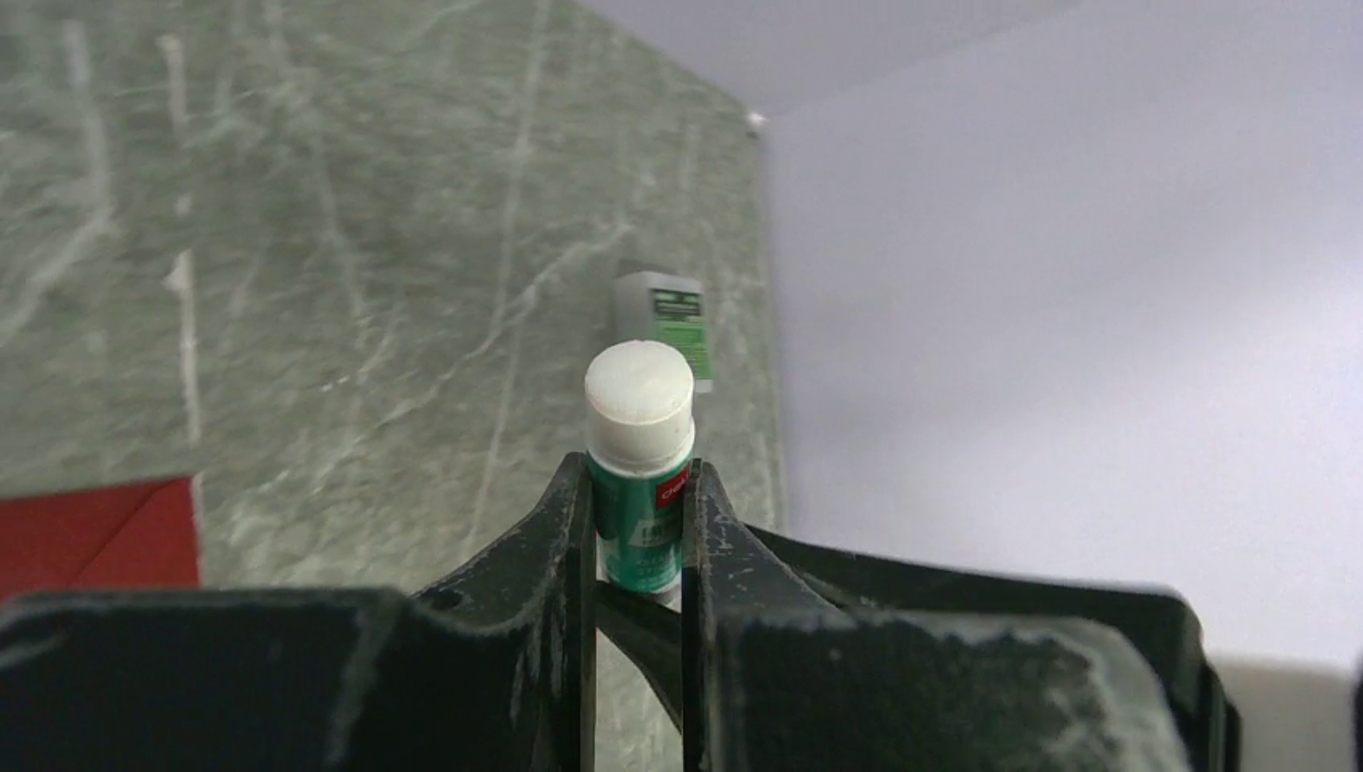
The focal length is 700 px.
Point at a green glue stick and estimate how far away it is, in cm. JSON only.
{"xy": [640, 381], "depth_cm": 11.3}
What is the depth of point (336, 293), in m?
0.415
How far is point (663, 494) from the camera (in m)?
0.127
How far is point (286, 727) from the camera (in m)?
0.030
